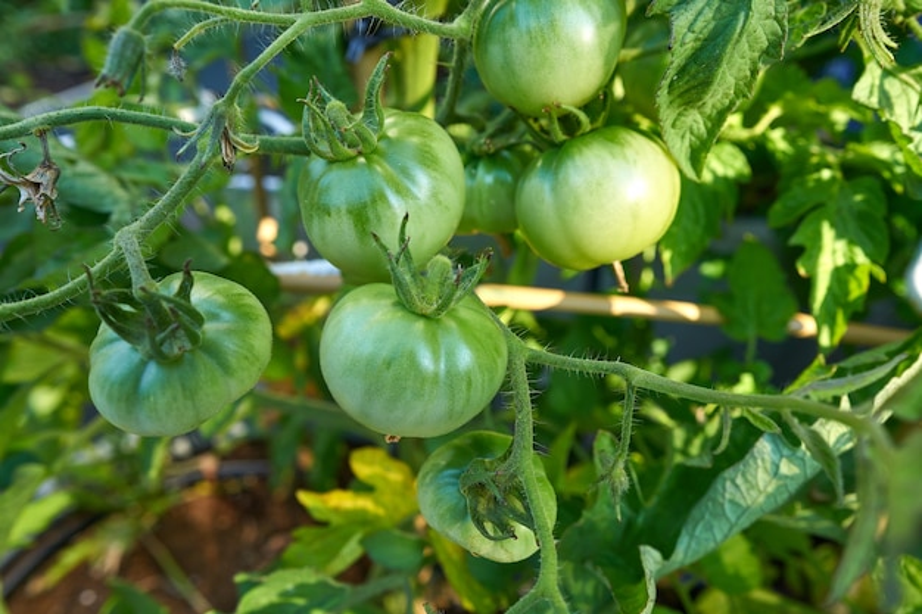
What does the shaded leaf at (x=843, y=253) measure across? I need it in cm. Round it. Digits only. 4
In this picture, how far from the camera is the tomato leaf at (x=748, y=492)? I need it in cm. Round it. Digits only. 47
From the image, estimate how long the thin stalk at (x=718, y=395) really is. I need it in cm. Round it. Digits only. 13
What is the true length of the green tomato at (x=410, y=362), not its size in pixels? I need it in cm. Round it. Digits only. 6
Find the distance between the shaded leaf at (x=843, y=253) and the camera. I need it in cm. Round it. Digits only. 53
